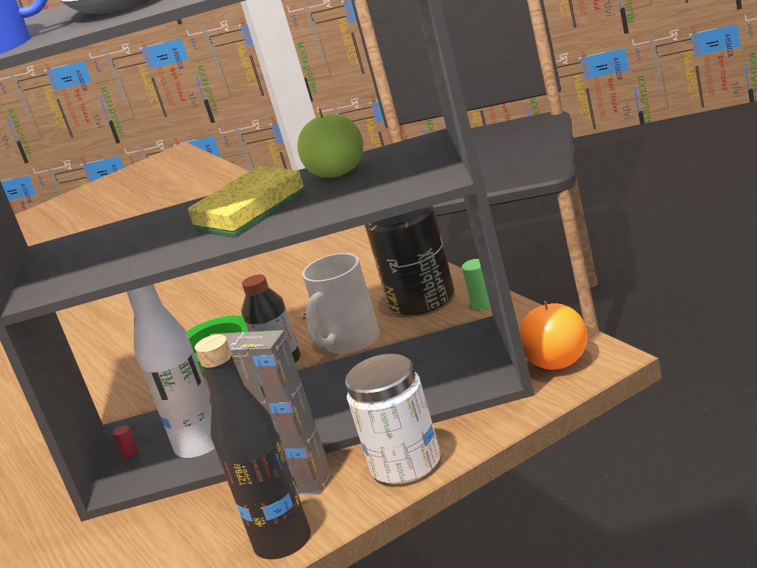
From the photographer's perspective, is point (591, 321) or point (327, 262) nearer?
point (327, 262)

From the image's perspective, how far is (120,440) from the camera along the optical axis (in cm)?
145.3

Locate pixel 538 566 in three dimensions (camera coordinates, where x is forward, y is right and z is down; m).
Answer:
(2.263, 0.286, 0.505)

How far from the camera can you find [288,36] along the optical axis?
13.017 ft

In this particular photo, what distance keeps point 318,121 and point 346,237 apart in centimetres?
54.2

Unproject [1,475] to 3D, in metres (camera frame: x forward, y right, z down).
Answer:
(1.523, -0.454, 0.231)

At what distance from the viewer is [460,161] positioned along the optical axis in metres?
1.331

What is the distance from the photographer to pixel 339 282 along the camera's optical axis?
5.021ft

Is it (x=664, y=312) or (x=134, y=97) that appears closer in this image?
(x=664, y=312)

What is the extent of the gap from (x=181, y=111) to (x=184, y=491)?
2.889 meters

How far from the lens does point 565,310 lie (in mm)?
1392

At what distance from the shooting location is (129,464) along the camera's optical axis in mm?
1450

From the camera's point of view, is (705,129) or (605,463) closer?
(605,463)

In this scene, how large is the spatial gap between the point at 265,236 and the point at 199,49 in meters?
2.861

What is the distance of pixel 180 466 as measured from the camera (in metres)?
1.417

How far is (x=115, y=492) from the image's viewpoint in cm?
140.4

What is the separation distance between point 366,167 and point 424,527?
1221mm

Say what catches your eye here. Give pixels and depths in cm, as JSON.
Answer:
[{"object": "jar", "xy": [411, 262], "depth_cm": 157.5}, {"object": "mug", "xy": [339, 304], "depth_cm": 154.2}]
